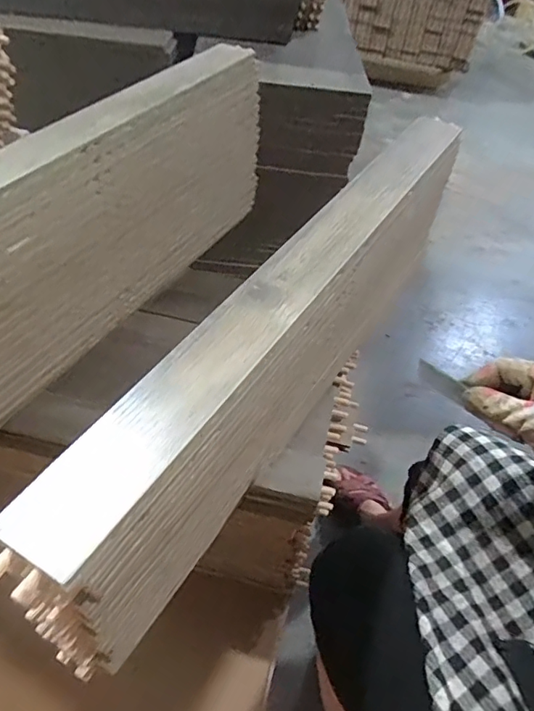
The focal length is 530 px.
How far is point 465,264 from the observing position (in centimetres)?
145.1

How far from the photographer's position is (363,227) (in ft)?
1.61

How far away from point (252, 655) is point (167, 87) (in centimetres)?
71.1

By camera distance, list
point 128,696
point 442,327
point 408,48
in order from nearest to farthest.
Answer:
point 128,696
point 442,327
point 408,48

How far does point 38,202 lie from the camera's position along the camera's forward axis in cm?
49.3

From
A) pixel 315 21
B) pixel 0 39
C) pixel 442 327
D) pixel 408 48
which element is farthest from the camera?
pixel 408 48

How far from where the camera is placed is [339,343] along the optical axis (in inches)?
22.98

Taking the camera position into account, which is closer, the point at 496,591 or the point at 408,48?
the point at 496,591

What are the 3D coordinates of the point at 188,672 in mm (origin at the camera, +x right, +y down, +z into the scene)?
(-104, 418, 677)

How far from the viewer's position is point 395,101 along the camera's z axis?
2.06m

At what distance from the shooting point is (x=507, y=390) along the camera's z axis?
437 millimetres

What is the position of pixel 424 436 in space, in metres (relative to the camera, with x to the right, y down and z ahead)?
(0.339, 0.176, 1.134)

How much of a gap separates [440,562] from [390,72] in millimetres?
2130

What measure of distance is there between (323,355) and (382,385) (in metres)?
0.64

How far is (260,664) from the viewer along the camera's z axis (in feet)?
2.21

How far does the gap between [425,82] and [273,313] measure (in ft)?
7.08

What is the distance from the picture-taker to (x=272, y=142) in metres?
0.83

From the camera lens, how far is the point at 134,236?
0.65 meters

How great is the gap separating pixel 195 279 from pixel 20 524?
1.805 ft

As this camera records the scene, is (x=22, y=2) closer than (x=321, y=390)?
No

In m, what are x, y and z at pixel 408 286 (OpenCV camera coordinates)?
(0.352, -0.169, 1.320)

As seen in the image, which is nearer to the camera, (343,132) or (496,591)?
(496,591)

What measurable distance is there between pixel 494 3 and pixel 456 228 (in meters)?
1.25
